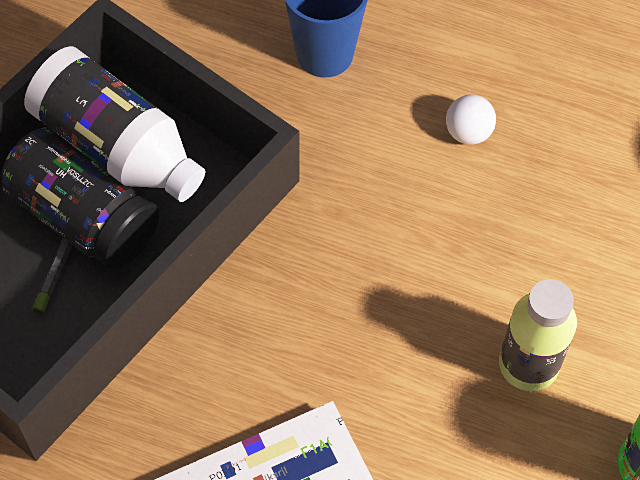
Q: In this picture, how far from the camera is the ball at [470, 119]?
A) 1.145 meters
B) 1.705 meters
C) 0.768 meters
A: A
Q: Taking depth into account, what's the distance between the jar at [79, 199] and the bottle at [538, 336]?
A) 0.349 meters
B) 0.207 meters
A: A
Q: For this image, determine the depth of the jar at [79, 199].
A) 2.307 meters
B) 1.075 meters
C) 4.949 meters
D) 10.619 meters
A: B
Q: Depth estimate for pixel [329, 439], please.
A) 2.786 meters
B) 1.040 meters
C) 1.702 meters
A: B
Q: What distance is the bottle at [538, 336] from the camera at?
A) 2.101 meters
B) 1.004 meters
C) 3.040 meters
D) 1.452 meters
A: B
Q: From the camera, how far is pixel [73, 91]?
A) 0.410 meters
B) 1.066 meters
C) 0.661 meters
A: B
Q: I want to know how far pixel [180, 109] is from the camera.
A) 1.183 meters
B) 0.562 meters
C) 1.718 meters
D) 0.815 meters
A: A
